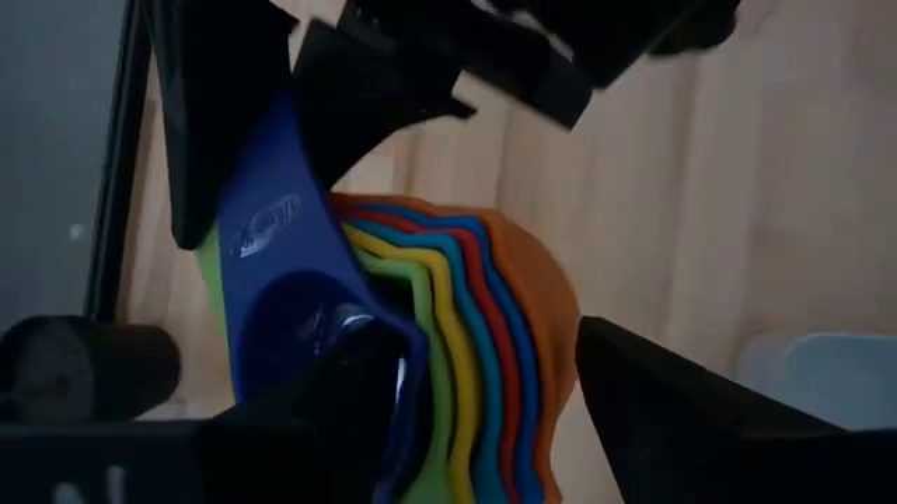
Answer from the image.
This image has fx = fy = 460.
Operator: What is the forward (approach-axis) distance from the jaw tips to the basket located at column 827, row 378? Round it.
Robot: 0.17 m
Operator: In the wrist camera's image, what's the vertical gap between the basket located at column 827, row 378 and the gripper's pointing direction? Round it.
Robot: Down: 0.13 m
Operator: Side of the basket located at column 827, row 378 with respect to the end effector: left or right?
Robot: Right
